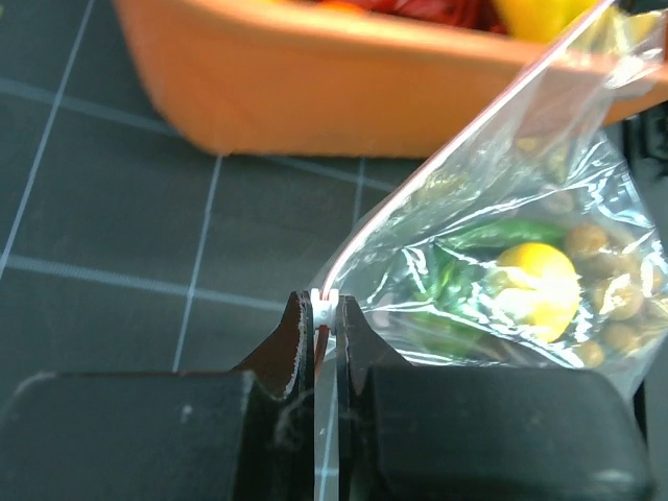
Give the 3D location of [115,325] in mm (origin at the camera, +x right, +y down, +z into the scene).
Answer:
(-136, 45, 252)

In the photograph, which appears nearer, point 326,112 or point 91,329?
point 326,112

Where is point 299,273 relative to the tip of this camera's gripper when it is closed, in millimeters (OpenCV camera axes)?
(-22, -3, 146)

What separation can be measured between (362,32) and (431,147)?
0.535 feet

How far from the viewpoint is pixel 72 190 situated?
0.847ft

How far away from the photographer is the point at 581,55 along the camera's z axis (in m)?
0.19

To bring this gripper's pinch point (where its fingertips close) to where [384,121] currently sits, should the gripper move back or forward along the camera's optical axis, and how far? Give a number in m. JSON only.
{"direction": "forward", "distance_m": 0.090}

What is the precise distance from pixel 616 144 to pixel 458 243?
0.27 meters

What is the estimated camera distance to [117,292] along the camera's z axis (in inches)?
10.05

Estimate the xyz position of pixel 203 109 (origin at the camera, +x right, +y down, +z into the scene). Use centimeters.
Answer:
(-7.0, -7.6, 21.6)

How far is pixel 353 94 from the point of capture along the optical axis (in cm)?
19.9

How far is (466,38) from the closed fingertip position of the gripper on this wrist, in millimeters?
118

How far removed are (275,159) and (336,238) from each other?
0.246 feet

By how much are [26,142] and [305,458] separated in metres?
0.29

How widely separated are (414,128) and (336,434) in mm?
210

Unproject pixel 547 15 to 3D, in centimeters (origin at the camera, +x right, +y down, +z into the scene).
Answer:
(13.0, -14.5, 24.7)

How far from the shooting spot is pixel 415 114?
23.1 cm

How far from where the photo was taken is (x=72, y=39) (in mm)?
275

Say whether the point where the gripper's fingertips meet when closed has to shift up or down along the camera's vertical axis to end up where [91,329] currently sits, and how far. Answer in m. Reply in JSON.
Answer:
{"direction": "down", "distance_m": 0.028}

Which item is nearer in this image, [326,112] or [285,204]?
[326,112]

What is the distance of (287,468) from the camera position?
0.203 ft

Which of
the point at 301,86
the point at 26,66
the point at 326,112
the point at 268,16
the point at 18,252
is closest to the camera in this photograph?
the point at 268,16

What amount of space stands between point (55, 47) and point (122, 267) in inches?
6.14

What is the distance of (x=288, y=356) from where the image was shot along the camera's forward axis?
3.53 inches

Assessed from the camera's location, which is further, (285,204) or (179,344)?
(285,204)

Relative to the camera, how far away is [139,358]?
0.25 m

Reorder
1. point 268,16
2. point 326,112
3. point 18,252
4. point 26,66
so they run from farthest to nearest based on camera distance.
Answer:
point 26,66, point 18,252, point 326,112, point 268,16
